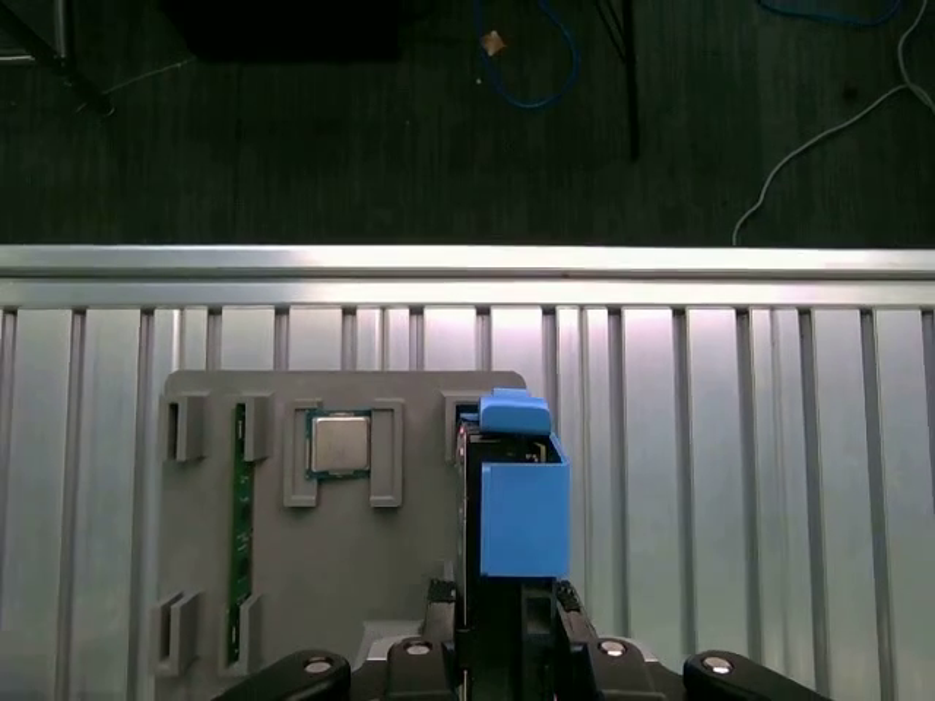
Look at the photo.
Q: Looking at the picture, what's the actual width of the processor chip?
a) 2.5 inches b) 1.2 inches
A: b
Q: How far is the green memory stick near (238, 511) to the blue carrier near (519, 503)?
a) 14.5 inches b) 23.2 inches c) 5.6 inches d) 9.0 inches
A: d
Q: Report the depth value at the processor chip.
a) 12.6 inches b) 3.5 inches c) 23.9 inches d) 6.6 inches
A: a
